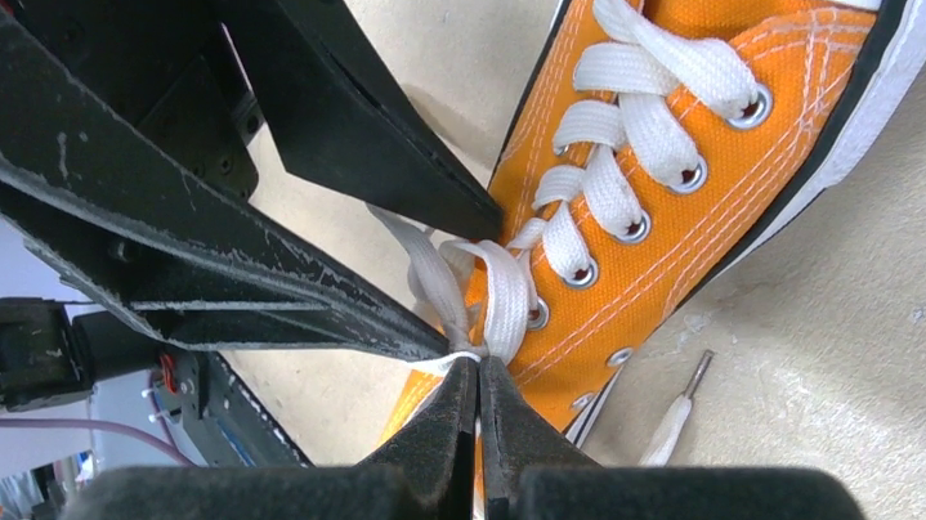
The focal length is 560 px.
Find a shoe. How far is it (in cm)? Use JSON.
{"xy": [711, 99], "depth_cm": 11.1}
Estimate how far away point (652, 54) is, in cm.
11.7
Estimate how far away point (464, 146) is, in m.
0.226
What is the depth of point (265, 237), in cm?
11.8
